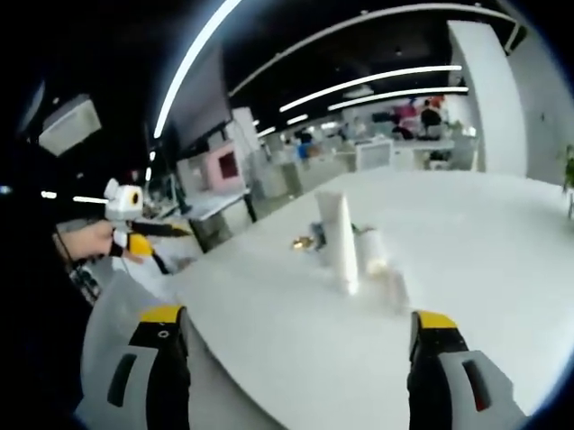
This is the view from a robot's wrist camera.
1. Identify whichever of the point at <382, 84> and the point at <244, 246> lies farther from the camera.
The point at <382, 84>
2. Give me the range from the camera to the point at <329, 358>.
20.2 centimeters
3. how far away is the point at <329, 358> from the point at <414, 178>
89.9 centimeters
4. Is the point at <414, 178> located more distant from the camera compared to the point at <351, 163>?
No
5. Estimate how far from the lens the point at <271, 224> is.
75.7 centimeters
